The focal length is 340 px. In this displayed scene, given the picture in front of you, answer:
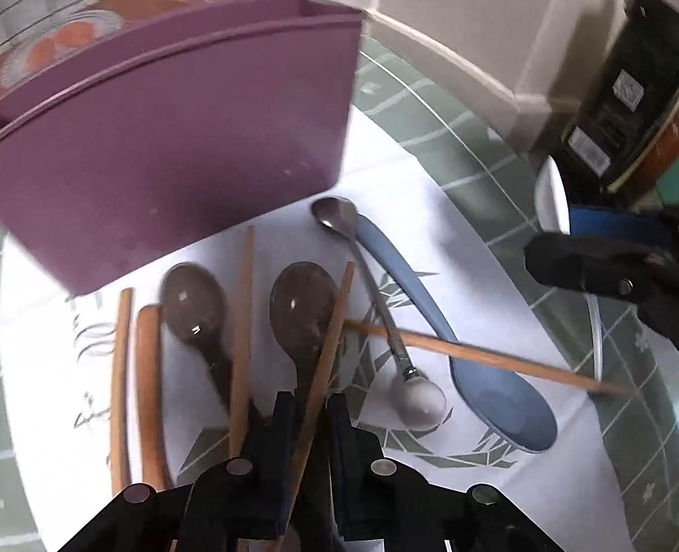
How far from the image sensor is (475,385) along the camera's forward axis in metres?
0.145

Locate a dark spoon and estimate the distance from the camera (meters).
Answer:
[301,311], 0.151 meters

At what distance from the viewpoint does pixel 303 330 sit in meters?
0.146

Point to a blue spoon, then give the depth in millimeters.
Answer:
[498,403], 140 millimeters

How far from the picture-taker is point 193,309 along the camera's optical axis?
0.148 m

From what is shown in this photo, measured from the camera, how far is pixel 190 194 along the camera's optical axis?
0.142 m

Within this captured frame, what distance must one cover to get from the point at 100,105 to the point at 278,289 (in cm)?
11.3

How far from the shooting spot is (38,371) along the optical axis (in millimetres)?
118

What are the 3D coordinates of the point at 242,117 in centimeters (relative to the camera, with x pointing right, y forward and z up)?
(-3.9, 12.5, 6.8)

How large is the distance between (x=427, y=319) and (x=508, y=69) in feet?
0.697

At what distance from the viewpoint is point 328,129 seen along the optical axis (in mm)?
159

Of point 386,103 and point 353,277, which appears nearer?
point 353,277

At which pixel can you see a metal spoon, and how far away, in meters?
(333, 213), 0.185 meters

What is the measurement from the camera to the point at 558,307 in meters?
0.174

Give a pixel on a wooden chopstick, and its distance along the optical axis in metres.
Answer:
(327, 347), 0.141 metres

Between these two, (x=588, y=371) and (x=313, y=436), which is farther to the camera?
(x=588, y=371)

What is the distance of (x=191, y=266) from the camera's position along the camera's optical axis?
160mm

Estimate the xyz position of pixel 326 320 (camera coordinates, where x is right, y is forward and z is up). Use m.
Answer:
(-0.006, 0.150, -0.020)

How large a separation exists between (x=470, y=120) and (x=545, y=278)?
0.617 feet

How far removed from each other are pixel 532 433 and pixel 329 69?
0.192 m
